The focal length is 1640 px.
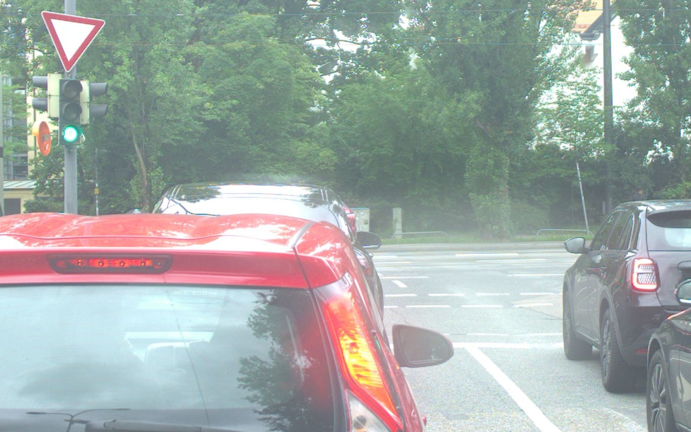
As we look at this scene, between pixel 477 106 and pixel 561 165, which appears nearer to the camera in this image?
pixel 477 106

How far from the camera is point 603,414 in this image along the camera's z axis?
11965 millimetres

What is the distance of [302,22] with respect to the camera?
6755 cm

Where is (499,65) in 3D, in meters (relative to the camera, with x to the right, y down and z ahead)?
(4.94, -4.83, 52.82)

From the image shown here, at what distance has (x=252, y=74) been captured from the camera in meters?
59.6

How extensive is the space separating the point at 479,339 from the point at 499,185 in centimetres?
3567

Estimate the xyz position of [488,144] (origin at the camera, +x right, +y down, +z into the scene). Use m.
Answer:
(5.15, -2.56, 59.09)

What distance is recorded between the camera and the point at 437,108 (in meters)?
58.6

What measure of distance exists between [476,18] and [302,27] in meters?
23.7

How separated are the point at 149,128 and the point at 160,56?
2381 millimetres

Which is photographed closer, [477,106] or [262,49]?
[477,106]

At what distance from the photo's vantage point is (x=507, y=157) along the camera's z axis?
5277 cm

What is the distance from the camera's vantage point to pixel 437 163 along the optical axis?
5906 centimetres

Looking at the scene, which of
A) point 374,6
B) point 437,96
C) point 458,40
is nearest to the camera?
point 458,40

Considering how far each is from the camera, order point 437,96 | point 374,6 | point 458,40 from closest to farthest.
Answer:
point 458,40, point 437,96, point 374,6

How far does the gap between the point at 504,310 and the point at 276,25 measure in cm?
4423

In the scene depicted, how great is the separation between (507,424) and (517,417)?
0.23 meters

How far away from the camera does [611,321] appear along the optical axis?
1329 cm

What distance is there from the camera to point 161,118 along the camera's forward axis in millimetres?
53077

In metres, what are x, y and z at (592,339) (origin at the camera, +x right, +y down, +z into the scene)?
(2.27, 1.12, 15.02)

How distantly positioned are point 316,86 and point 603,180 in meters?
12.3

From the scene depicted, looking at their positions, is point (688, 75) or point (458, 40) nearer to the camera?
point (458, 40)

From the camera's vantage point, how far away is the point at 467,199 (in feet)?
195
